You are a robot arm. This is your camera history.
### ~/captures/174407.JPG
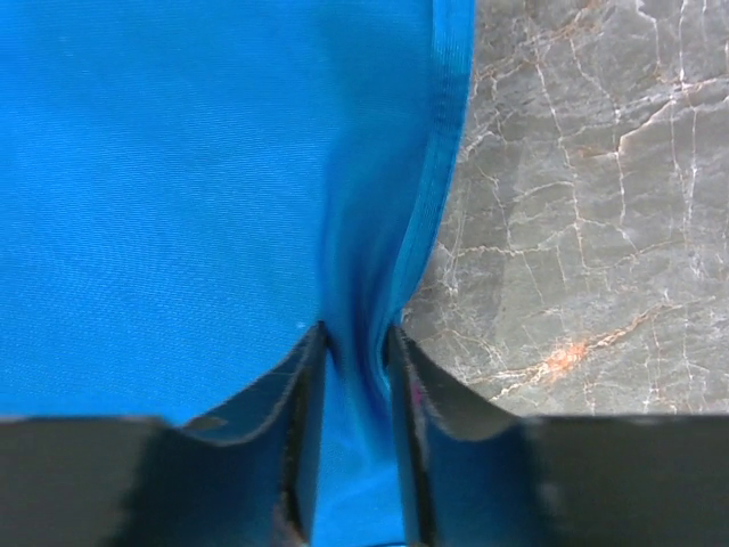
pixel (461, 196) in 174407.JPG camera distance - 14 centimetres.
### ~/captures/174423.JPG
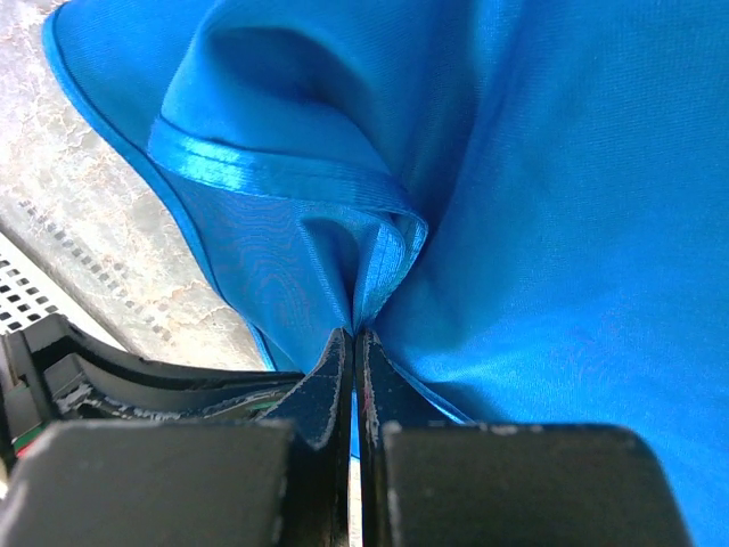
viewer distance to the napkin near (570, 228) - 11 centimetres.
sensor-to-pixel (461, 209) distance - 13 centimetres.
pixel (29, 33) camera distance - 20 centimetres.
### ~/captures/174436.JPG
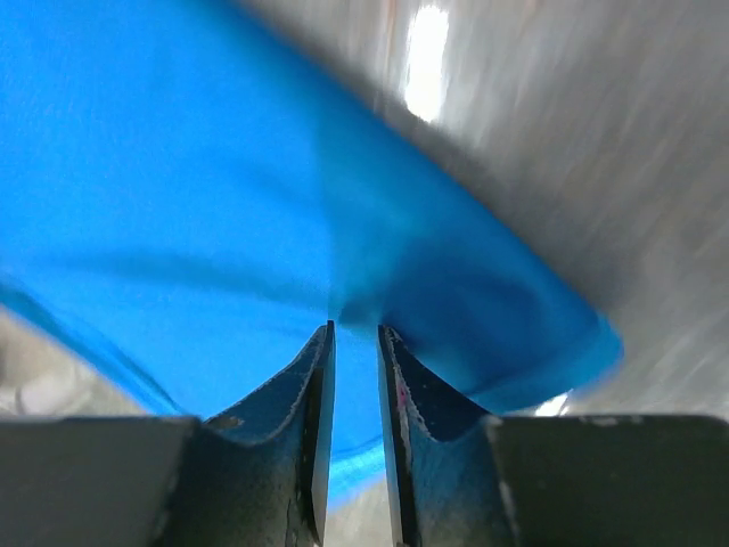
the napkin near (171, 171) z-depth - 15 centimetres.
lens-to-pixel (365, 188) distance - 12 centimetres.
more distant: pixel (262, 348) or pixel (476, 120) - Pixel (262, 348).
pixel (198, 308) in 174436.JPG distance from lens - 19 centimetres.
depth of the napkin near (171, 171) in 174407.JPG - 13 centimetres.
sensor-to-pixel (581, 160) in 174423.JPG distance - 10 centimetres.
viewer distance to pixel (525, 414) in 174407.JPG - 17 centimetres.
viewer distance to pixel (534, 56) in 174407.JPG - 12 centimetres.
